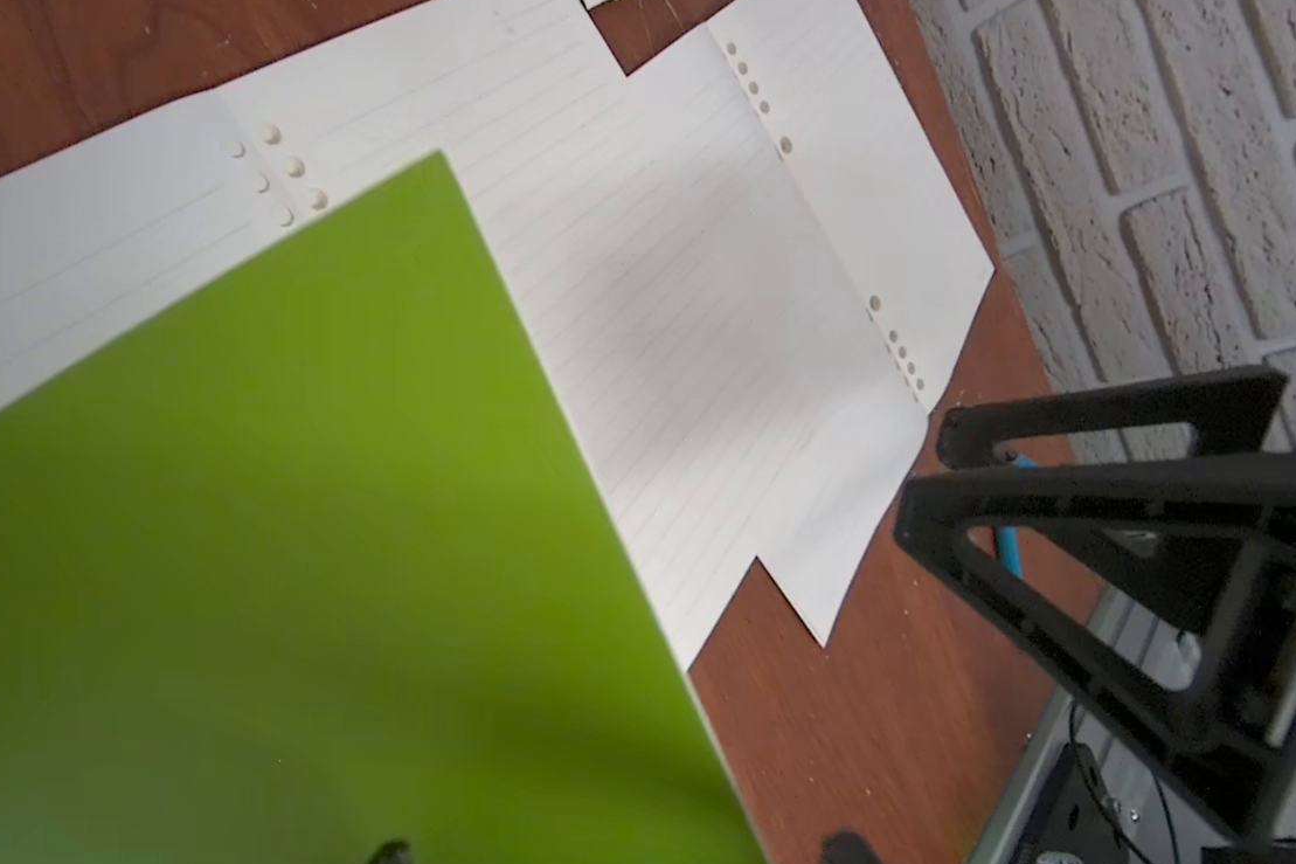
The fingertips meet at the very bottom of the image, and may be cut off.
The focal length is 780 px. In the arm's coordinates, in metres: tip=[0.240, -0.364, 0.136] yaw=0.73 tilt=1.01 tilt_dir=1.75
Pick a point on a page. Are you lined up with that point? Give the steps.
Page: at (797, 35)
Where the gripper would land if it went straight down: (633, 849)
Offset right in the image ≈ 0.195 m
Offset up in the image ≈ 0.308 m
Image right, in the arm's axes = (cos(yaw), sin(yaw)) = (cos(0.73), sin(0.73)) = (0.745, 0.667)
Image up, in the arm's axes = (-sin(yaw), cos(yaw)) = (-0.667, 0.745)
Move = offset right × image right + offset up × image up = 0.195 × (0.745, 0.667) + 0.308 × (-0.667, 0.745) = (-0.060, 0.360) m
New position = tip + move = (0.240, -0.364) + (-0.060, 0.360) = (0.180, -0.004) m
Length of the move = √((-0.060)² + 0.360²) = 0.365 m
Lined up (within 0.02 m)? 0.365 ≥ 0.02, so no
